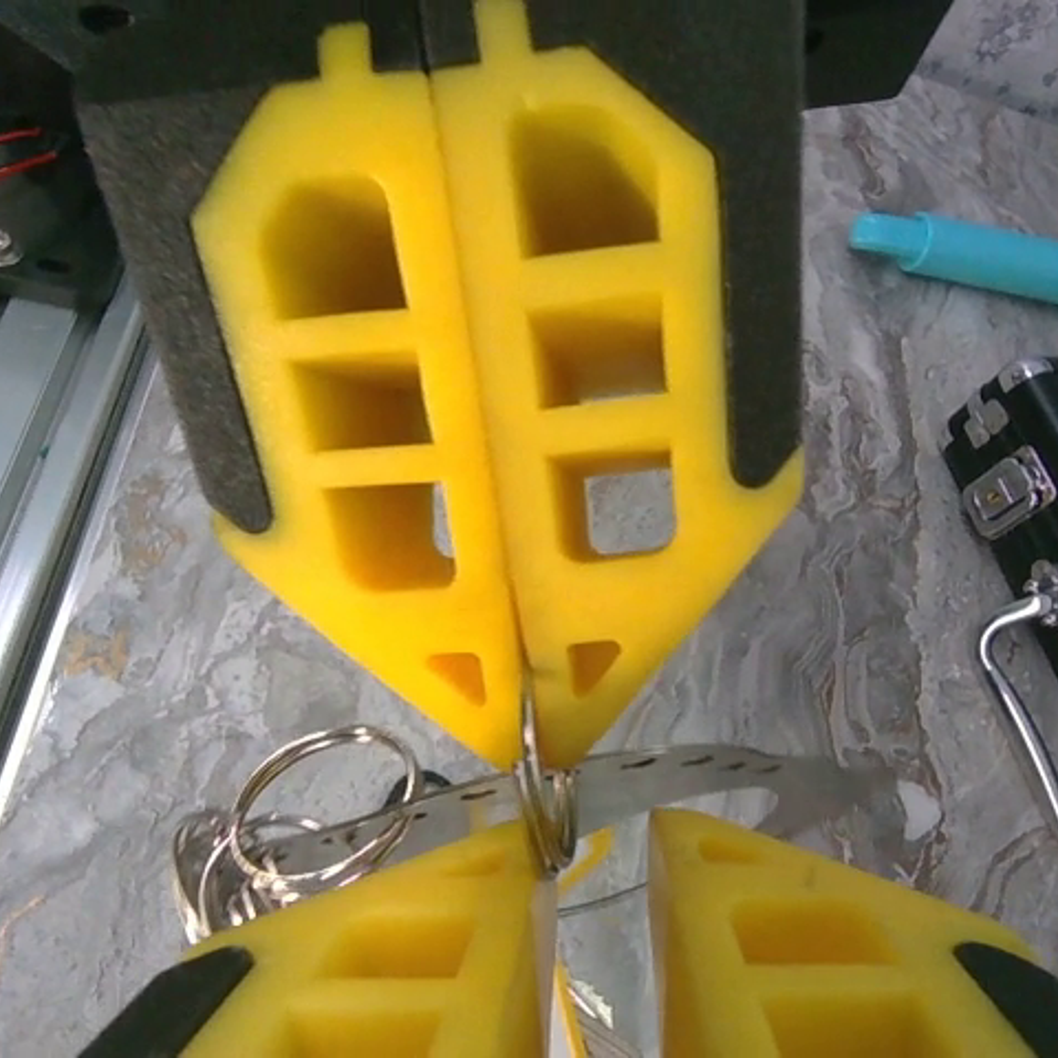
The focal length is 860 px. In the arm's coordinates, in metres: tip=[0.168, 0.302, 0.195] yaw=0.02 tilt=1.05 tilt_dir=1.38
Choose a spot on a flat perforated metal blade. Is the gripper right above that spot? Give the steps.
Flat perforated metal blade: pixel (770, 783)
Where the gripper would land: (382, 994)
Gap right in the picture ≈ 0.123 m
Gap up in the picture ≈ 0.067 m
Picture right, in the arm's axes = (cos(yaw), sin(yaw)) = (cos(0.02), sin(0.02)) = (1.000, 0.020)
Picture up, in the arm's axes = (-sin(yaw), cos(yaw)) = (-0.020, 1.000)
Move = gap right × picture right + gap up × picture up = 0.123 × (1.000, 0.020) + 0.067 × (-0.020, 1.000) = (0.122, 0.069) m
New position = tip + move = (0.168, 0.302) + (0.122, 0.069) = (0.290, 0.371) m
Length of the move = √(0.122² + 0.069²) = 0.140 m
Lined up (within 0.02 m)? 0.140 ≥ 0.02, so no
